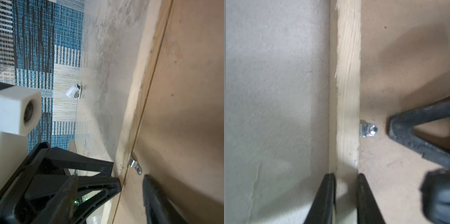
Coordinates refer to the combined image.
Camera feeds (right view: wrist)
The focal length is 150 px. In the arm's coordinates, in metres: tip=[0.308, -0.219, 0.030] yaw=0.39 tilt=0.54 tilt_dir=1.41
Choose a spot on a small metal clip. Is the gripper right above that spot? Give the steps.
Small metal clip: at (368, 130)
Where the gripper would land: (337, 172)
Offset right in the picture: about 0.022 m
Offset up in the picture: about 0.028 m
Picture right, in the arm's axes = (cos(yaw), sin(yaw)) = (cos(0.39), sin(0.39)) = (0.925, 0.380)
Picture up, in the arm's axes = (-sin(yaw), cos(yaw)) = (-0.380, 0.925)
Move = offset right * picture right + offset up * picture up = 0.022 * (0.925, 0.380) + 0.028 * (-0.380, 0.925) = (0.010, 0.034) m
New position = tip + move = (0.308, -0.219) + (0.010, 0.034) = (0.318, -0.185) m
Distance to move = sqrt(0.010^2 + 0.034^2) = 0.035 m
Lined up (within 0.02 m)? 0.035 >= 0.02, so no
